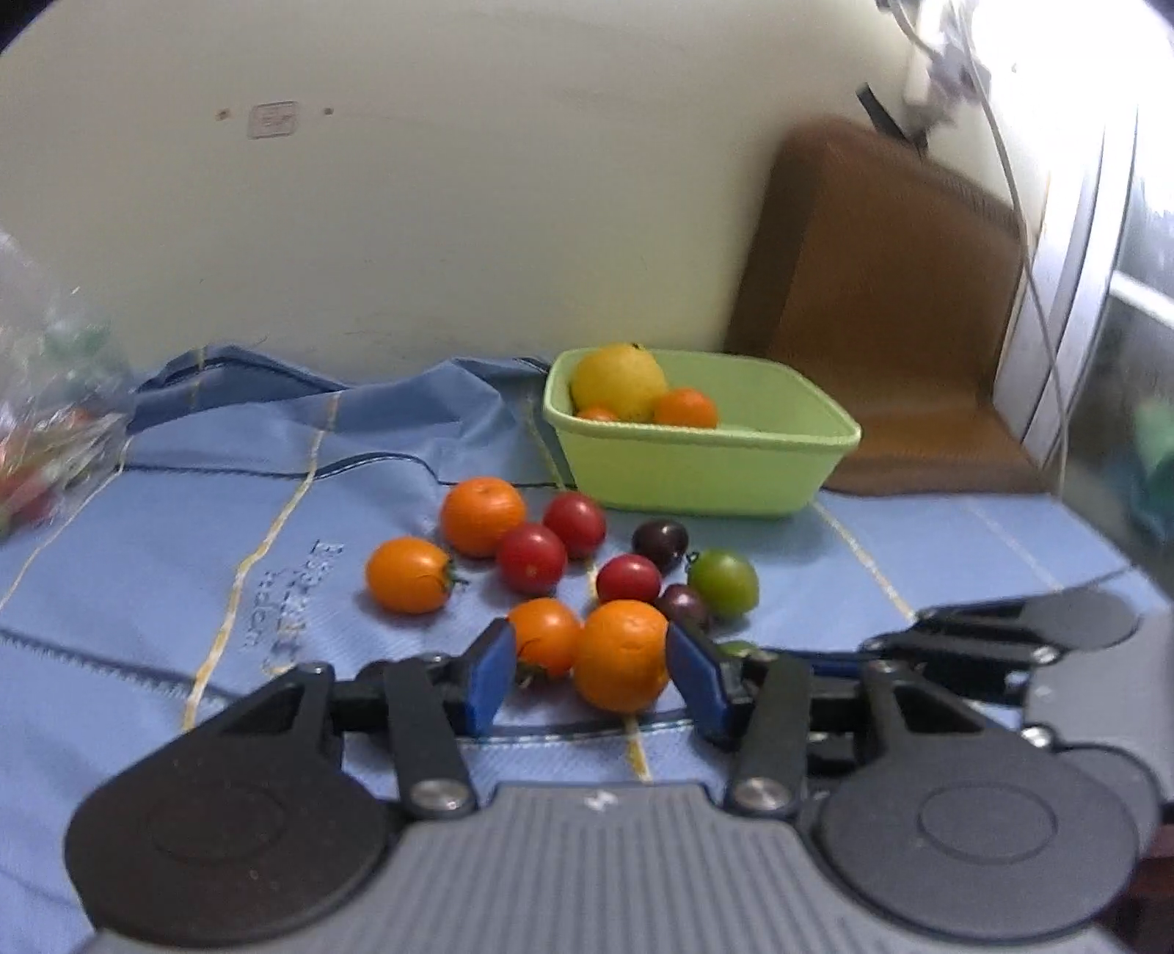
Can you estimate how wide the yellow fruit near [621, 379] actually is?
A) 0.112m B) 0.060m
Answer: B)
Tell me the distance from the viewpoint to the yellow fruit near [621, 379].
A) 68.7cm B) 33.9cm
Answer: B)
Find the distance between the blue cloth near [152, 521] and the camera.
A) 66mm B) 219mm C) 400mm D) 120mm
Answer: B)
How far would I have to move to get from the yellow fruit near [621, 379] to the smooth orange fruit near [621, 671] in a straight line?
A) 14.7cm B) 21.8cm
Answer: B)
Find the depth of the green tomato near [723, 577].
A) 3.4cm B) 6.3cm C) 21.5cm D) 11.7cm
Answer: C)
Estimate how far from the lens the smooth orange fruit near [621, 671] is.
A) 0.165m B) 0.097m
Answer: A)
